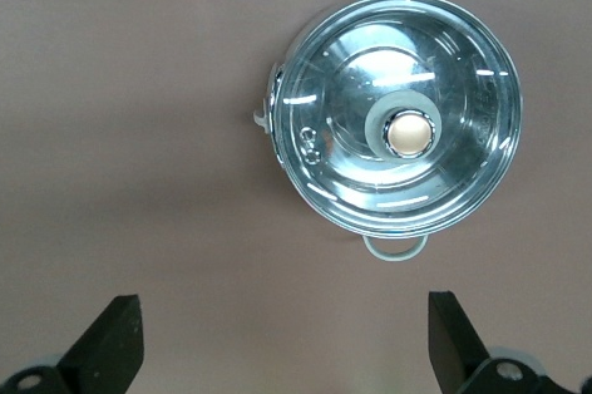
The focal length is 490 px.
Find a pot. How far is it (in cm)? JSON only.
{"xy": [391, 113], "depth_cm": 42.5}
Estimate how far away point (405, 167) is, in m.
0.544
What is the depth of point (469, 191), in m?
0.493
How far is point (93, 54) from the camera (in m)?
0.578
